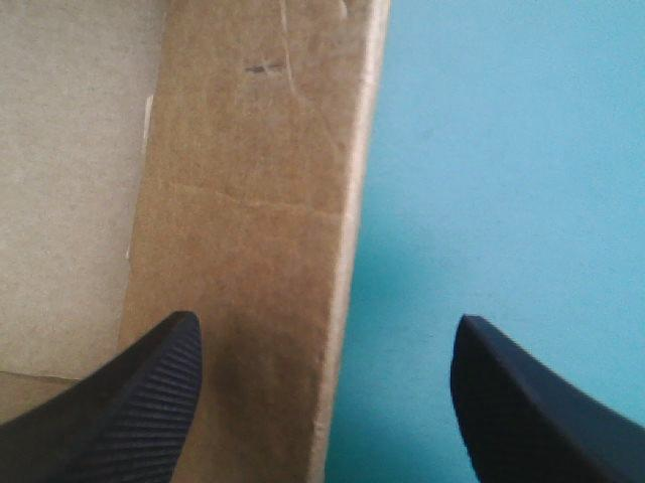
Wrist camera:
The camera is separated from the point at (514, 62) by twenty centimetres.
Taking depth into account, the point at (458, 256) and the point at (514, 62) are eight centimetres apart.
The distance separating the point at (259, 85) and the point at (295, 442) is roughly eight centimetres.
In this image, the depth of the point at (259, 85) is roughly thirteen centimetres.
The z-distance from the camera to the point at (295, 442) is ten centimetres.
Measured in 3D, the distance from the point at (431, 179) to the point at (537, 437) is fourteen centimetres.
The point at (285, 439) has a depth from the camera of eleven centimetres.
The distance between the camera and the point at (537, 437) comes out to eight centimetres.
